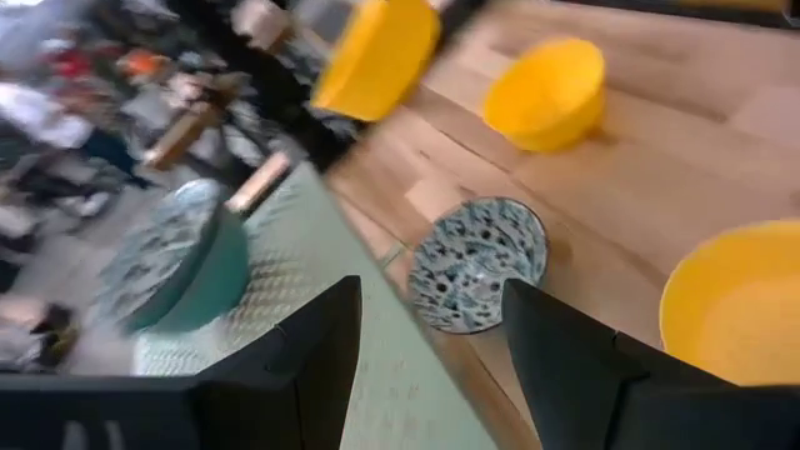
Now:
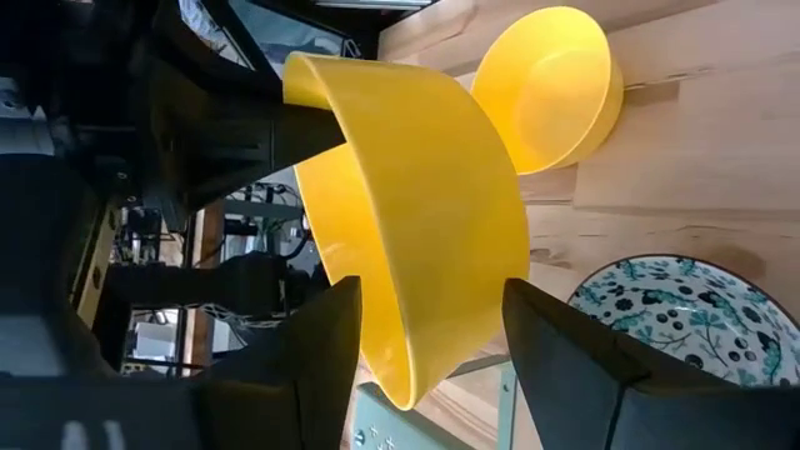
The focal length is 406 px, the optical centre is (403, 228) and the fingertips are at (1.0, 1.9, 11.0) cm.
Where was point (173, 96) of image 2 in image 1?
out of view
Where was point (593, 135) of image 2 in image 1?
[555, 133]
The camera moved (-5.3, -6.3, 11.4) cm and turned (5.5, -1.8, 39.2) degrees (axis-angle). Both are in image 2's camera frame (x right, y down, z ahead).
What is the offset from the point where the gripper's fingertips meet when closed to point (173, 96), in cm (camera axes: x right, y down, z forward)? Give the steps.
In image 1: out of view, so can't triangulate
Depth by eye ≈ 14.2 cm
Right of the camera ≈ -8.2 cm
Down from the camera ≈ -4.7 cm
Offset = (right, down, depth) - fingertips = (-8.2, -4.7, 14.2) - (1.0, 1.9, 11.0) = (-9.2, -6.6, 3.2) cm
Between the fingers? no
